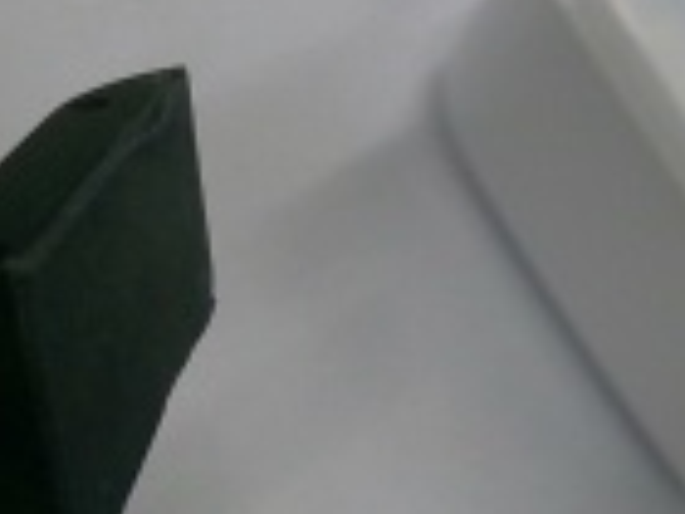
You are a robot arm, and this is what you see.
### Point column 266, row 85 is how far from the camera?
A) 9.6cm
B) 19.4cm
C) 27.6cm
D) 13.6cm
B

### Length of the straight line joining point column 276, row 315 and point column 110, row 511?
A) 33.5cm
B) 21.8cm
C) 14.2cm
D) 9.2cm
D

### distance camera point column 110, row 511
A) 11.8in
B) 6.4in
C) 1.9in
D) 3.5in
D

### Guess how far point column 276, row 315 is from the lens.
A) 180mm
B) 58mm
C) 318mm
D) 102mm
A

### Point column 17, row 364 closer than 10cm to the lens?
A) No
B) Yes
B

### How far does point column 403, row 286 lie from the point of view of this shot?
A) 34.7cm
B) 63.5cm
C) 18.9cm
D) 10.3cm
C

